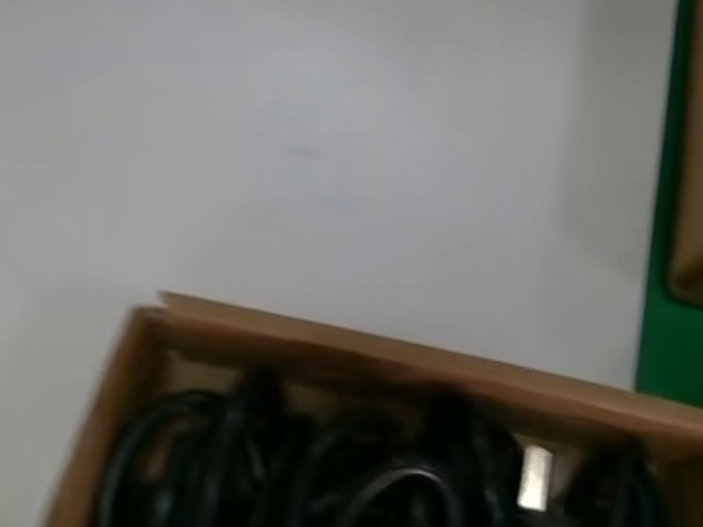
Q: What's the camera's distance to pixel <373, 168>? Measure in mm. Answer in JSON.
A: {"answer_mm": 294}
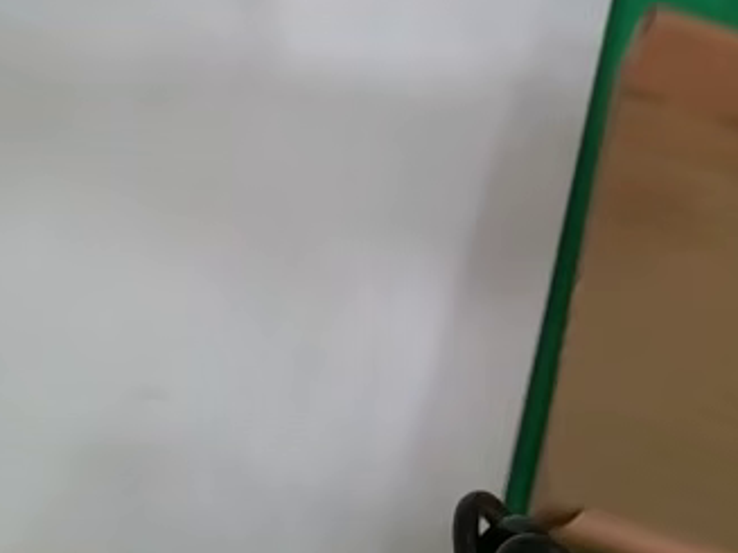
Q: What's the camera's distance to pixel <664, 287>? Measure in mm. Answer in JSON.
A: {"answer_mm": 391}
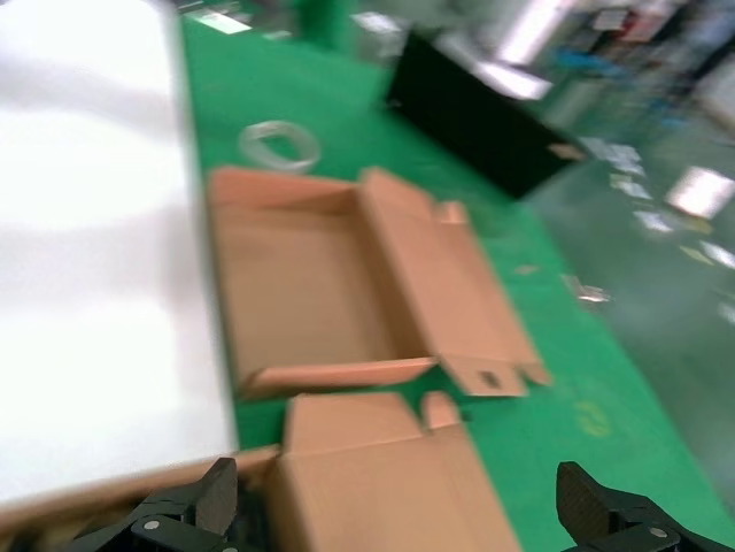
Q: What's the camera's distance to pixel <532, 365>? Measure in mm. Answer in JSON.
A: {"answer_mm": 571}
